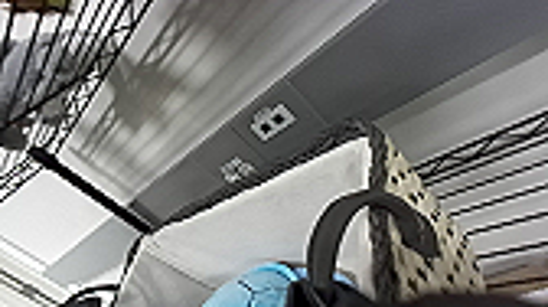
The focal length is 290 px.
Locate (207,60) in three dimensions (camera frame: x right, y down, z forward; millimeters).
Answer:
(-93, -151, 450)

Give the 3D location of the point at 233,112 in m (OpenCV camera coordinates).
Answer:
(-0.057, -0.076, 0.499)

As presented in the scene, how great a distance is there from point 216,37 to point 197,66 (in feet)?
0.21

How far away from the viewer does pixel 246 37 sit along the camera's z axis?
1.342ft

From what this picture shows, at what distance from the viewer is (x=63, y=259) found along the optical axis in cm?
110.5

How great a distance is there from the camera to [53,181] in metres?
0.78

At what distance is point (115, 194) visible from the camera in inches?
30.14

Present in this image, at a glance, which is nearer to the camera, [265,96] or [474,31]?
[474,31]

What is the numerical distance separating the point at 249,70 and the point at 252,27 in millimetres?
64

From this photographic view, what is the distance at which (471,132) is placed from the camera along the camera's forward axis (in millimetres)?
411

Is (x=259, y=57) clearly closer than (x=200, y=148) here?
Yes

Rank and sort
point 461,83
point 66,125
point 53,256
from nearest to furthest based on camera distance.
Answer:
1. point 461,83
2. point 66,125
3. point 53,256

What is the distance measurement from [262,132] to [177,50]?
7.40 inches

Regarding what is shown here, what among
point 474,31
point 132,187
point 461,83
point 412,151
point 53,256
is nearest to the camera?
point 474,31

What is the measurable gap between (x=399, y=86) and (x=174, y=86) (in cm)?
35.9

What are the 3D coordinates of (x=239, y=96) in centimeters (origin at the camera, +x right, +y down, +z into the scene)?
(-4.4, -9.9, 47.3)

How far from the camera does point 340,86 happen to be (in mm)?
369

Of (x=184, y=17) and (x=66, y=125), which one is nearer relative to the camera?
(x=184, y=17)

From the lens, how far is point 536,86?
351mm

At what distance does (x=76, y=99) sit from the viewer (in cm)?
52.4

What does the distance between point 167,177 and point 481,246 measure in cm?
63.8

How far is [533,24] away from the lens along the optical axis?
0.28 metres

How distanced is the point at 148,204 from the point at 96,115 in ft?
0.76
